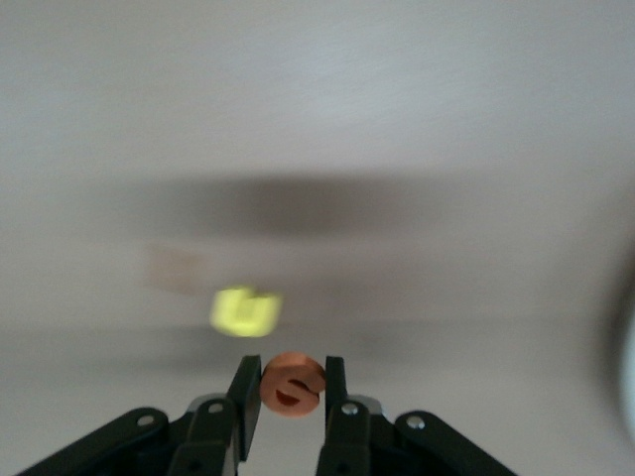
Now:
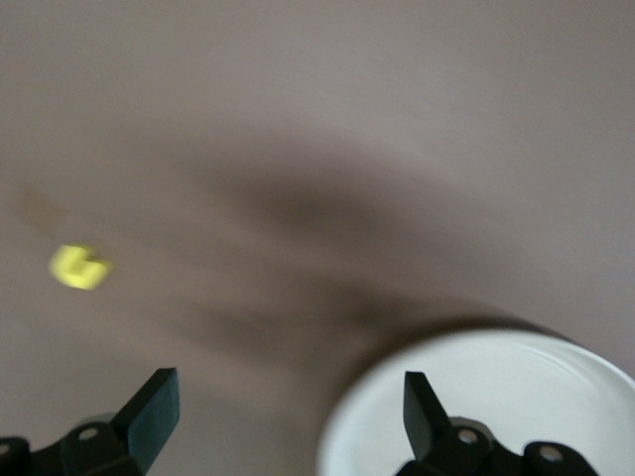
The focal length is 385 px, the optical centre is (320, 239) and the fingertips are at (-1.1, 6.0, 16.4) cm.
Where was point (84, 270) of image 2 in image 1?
[254, 311]
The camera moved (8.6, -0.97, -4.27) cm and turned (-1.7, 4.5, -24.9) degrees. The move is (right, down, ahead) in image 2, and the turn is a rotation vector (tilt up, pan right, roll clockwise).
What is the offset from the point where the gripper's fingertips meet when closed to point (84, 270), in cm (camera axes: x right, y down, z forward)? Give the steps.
Match in image 1: (254, 311)
Lens distortion: small
Corrected for the turn = (254, 311) rotated by (1.7, -4.5, 24.9) degrees = (201, 259)
Shift in x = 201 − 84 = 117 px
Pixels from centre = 201 − 320 = -119 px
Depth = (focal length × move right − pixels from centre × move ahead) ÷ shift = (385 × 8.6 − (-119) × (-4.27)) ÷ 117 = (3311 − 508.13) ÷ 117 = 2802.87 ÷ 117 = 24.0 cm
Right of the camera ≈ -14.9 cm
Down from the camera ≈ 2.0 cm
From the fingertips = (right, down, depth) − fingertips = (-14.9, 2.0, 24.0) − (-1.1, 6.0, 16.4) = (-13.8, -4.0, 7.6) cm
Between the fingers? no
